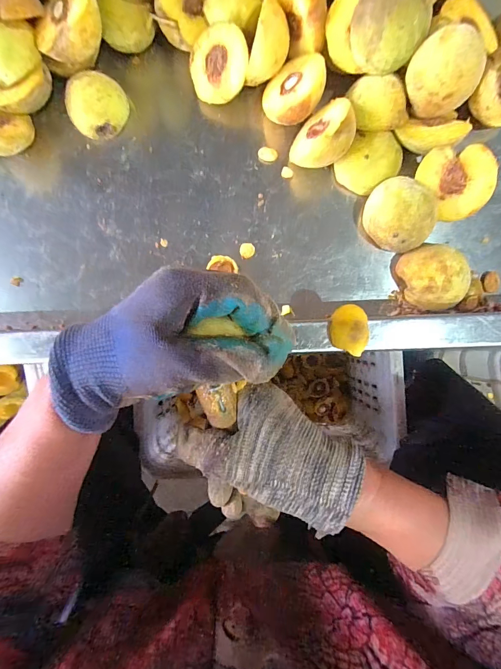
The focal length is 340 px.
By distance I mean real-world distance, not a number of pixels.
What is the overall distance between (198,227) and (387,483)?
10.47 inches

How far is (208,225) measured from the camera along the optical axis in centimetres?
32.7

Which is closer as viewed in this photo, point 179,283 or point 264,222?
point 179,283

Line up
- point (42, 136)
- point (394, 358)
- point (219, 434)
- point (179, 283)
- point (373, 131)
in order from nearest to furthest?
point (179, 283)
point (219, 434)
point (373, 131)
point (42, 136)
point (394, 358)

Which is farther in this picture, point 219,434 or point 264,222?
point 264,222

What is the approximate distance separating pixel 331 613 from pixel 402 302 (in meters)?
0.25

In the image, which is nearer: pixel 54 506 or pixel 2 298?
pixel 54 506

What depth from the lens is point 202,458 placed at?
206mm

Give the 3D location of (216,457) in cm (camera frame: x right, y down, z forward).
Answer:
(-2.0, 7.3, 20.0)

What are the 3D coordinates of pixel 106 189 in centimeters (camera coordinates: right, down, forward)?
(-14.2, -14.3, 33.2)

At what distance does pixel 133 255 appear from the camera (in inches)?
12.82

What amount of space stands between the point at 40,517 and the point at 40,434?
65 millimetres

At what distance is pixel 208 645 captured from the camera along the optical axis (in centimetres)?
19.7

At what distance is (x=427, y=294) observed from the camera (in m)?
0.30

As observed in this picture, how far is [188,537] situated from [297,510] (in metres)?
0.22

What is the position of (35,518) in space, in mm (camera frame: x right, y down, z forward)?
(-133, 113, 207)

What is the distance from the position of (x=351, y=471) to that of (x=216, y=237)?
0.24 meters

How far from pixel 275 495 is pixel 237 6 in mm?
396

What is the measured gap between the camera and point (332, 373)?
2.116ft

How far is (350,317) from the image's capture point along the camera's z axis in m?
0.25

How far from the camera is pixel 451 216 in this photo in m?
0.30

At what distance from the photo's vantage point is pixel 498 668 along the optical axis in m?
0.19

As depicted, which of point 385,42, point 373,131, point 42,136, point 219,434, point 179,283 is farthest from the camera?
point 42,136
